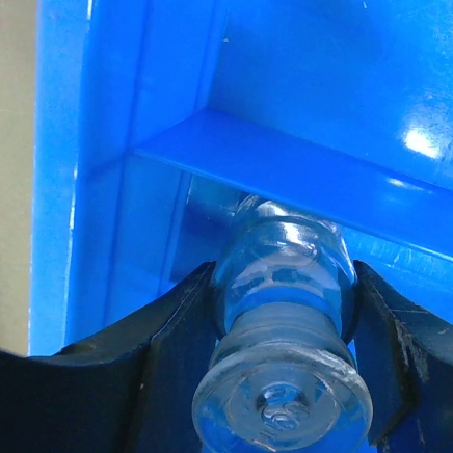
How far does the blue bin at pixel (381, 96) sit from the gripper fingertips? 7.2 centimetres
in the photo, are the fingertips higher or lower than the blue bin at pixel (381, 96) lower
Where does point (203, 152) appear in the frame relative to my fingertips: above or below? above
